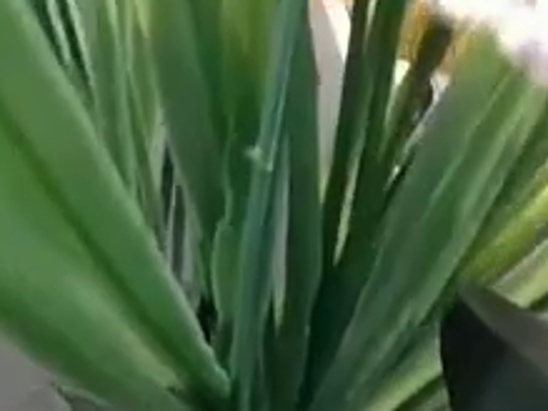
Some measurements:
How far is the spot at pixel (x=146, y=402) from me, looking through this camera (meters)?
about 0.074 m
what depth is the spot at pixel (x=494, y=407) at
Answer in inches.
about 3.4 in
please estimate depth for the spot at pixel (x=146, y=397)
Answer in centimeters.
about 7.4 cm
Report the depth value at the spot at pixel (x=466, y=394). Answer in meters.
about 0.095 m
